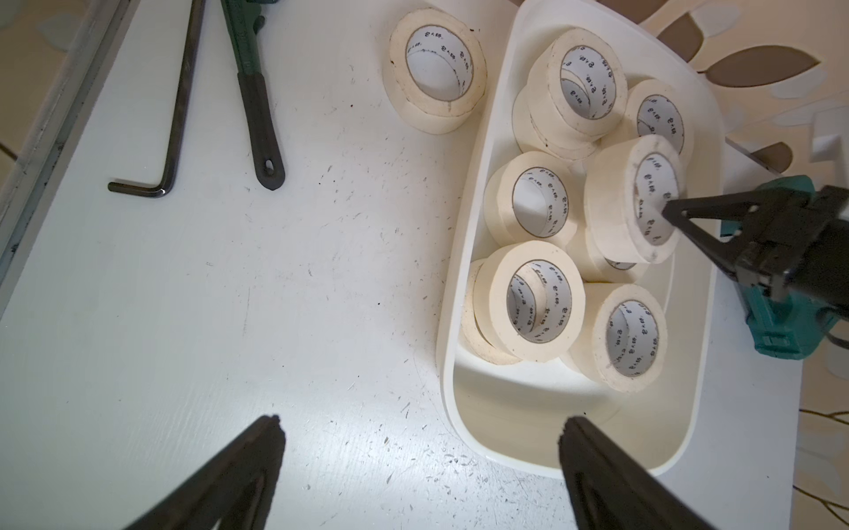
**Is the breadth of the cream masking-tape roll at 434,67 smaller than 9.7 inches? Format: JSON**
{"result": true}

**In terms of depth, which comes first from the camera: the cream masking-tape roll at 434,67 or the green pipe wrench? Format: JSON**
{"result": "green pipe wrench"}

